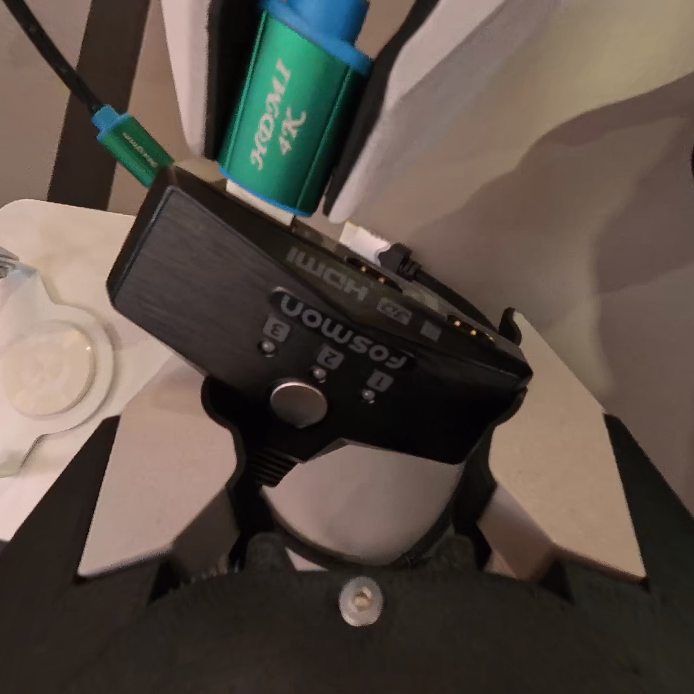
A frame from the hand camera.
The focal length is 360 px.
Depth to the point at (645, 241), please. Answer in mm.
223mm
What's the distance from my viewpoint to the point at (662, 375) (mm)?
212mm
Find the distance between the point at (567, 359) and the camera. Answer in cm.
22.0cm
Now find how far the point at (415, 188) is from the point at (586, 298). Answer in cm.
13.3cm
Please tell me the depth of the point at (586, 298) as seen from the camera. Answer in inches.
8.8in
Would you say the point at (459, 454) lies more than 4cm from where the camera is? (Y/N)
Y
